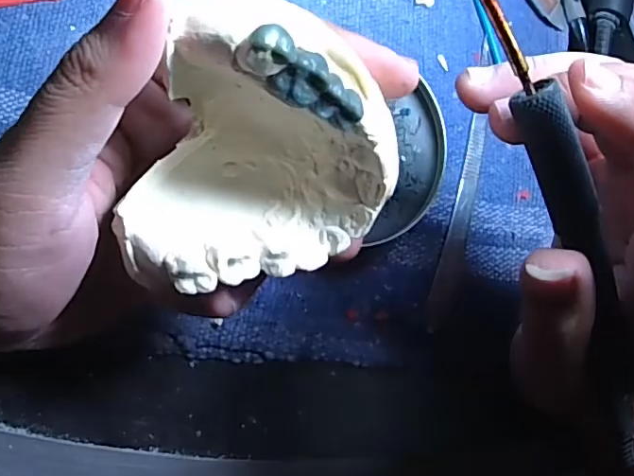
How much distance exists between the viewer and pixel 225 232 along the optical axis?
14.2cm

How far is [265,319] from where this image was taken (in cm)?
23.5

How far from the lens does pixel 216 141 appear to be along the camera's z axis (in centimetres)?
14.3

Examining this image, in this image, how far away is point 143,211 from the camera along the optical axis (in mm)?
137

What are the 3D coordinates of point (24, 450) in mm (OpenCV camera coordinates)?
(-109, 93, 205)

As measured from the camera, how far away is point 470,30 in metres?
0.274

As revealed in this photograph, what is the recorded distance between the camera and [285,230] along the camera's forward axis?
14.5 centimetres

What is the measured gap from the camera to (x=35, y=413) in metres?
0.208

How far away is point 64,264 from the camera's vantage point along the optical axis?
12.7 centimetres

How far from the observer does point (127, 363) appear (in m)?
0.220
